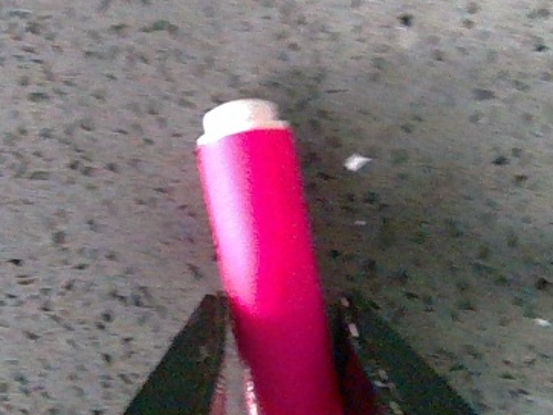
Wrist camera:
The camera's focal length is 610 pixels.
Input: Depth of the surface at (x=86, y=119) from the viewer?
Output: 107 millimetres.
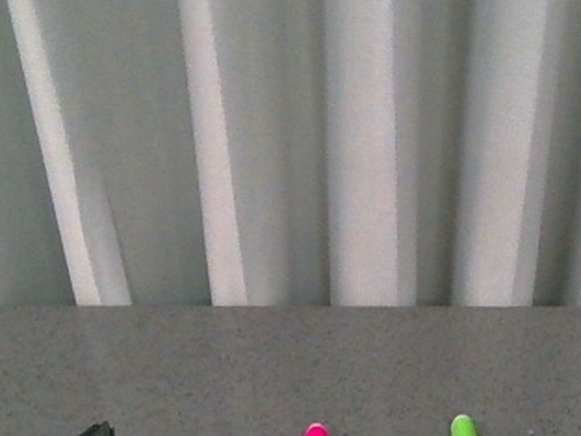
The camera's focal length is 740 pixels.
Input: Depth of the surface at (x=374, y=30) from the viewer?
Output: 552 millimetres.
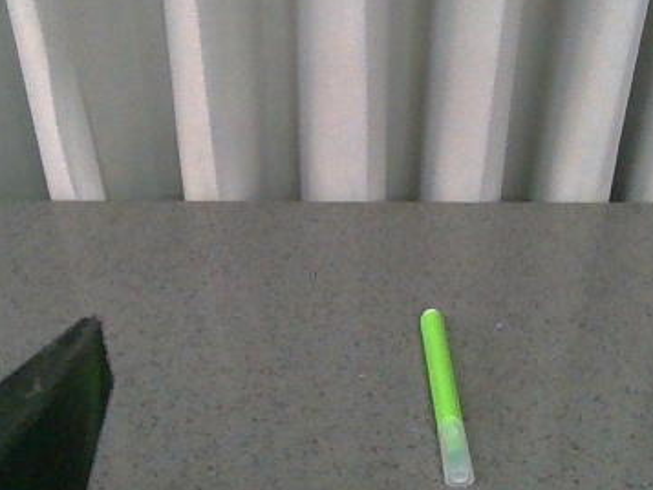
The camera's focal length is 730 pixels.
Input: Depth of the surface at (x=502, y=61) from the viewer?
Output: 581 millimetres.
